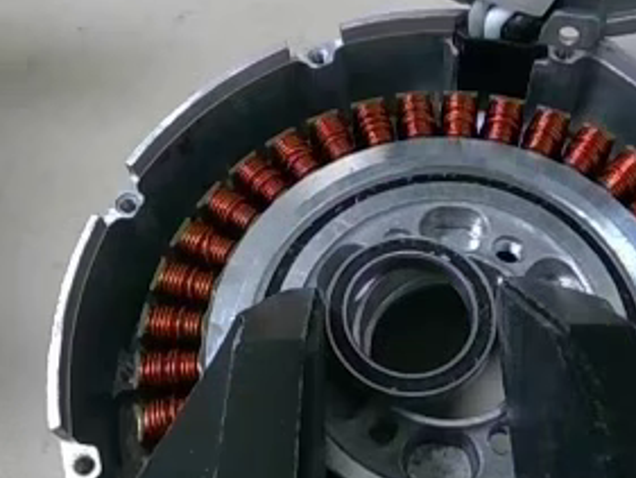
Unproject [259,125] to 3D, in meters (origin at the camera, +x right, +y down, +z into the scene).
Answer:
(-0.008, -0.016, 0.124)

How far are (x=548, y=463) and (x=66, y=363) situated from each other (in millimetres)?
56

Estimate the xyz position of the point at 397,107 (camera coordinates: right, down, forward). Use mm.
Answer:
(12, -19, 128)

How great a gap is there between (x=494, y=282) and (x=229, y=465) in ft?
0.169

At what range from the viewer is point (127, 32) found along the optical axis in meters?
0.163

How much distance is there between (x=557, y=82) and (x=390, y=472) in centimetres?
5.9

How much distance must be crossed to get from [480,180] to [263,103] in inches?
1.25

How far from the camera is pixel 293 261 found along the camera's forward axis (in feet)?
0.377

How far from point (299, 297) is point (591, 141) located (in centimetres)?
5.0

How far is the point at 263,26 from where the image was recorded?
16.1cm

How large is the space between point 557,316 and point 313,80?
53 mm

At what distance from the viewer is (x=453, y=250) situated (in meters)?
0.112

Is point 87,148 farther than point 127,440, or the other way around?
point 87,148

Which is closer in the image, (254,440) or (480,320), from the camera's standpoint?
(254,440)

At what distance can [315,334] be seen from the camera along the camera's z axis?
89 millimetres

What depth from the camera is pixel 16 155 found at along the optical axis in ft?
0.496

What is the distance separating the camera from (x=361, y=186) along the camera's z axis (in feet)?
0.391

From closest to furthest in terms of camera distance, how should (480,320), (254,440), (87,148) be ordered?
(254,440) → (480,320) → (87,148)

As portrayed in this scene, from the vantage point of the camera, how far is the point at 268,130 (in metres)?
0.125

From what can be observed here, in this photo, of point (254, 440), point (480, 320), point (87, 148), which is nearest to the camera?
point (254, 440)

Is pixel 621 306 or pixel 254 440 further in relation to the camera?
pixel 621 306

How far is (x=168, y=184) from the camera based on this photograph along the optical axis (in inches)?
4.67

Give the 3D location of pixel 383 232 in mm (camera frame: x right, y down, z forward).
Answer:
(9, -1, 115)
